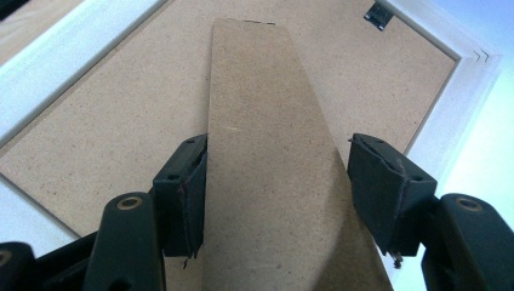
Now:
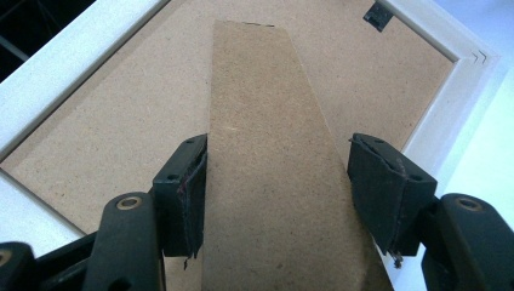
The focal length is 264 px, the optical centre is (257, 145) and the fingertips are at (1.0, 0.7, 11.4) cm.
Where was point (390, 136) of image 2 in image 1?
[395, 134]
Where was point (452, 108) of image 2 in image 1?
[457, 106]
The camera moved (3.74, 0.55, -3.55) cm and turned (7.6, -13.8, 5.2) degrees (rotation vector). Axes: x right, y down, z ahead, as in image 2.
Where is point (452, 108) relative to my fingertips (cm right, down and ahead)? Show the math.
In image 1: (457, 106)
Lens distortion: small
Corrected for the turn = (457, 106) rotated by (-7.6, 13.8, -5.2) degrees = (572, 110)
Parallax in x = 572 - 452 = 120 px
Pixels from centre = 572 - 257 = 315 px
Depth = (focal length * move right - pixels from centre * move ahead) / parallax = (264 * 3.74 - 315 * (-3.55)) / 120 = (987.36 - (-1118.25)) / 120 = 2105.61 / 120 = 17.5 cm
Right of the camera: about 13.1 cm
Down from the camera: about -2.5 cm
Offset = (right, down, depth) - fingertips = (13.1, -2.5, 17.5) - (1.0, 0.7, 11.4) = (12.1, -3.2, 6.1) cm
If I closed now, would that point be between the fingertips? no
